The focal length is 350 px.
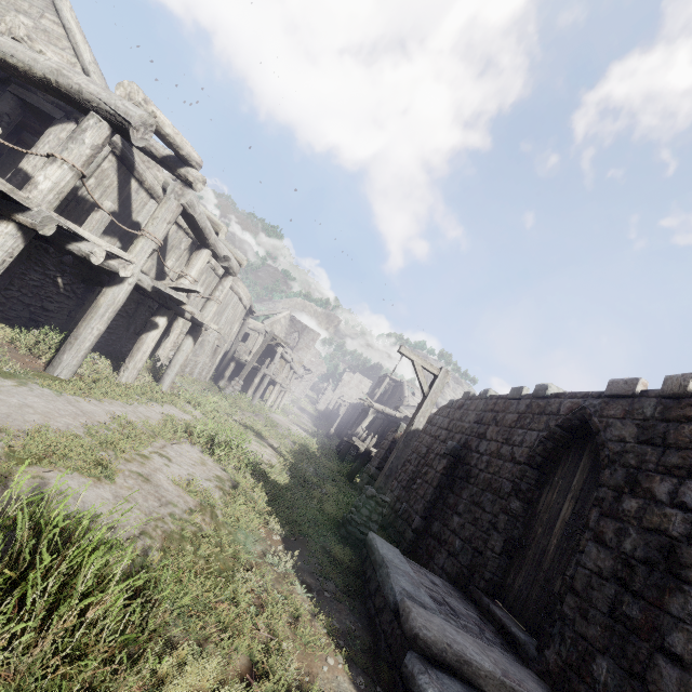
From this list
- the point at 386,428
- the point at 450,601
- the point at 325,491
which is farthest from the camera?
the point at 386,428

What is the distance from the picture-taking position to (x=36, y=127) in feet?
33.9

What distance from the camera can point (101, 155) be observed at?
791 cm

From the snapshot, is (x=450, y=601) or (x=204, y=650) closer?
(x=204, y=650)

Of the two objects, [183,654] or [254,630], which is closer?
[183,654]

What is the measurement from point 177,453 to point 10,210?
14.7 feet

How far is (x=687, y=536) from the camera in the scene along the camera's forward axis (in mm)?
4285

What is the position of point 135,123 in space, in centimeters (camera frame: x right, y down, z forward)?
(-342, -361, 562)

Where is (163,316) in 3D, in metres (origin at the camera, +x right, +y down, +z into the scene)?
(-4.98, -0.81, 9.45)

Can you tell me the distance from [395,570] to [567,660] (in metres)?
2.47

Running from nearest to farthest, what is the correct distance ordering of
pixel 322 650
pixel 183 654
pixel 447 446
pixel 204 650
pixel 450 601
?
pixel 183 654
pixel 204 650
pixel 322 650
pixel 450 601
pixel 447 446

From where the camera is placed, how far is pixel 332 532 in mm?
7719

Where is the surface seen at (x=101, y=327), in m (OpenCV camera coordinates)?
(-5.03, -0.39, 7.11)

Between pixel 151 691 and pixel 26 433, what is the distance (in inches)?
125

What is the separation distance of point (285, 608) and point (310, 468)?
30.1 feet

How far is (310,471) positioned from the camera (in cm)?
1265

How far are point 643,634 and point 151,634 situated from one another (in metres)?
5.40

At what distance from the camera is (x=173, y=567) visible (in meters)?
3.44

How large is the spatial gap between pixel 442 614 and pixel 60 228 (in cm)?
877

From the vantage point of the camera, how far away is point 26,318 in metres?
8.08

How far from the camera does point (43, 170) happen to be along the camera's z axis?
5.14 m

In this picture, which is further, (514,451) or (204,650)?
(514,451)

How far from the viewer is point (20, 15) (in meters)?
8.36
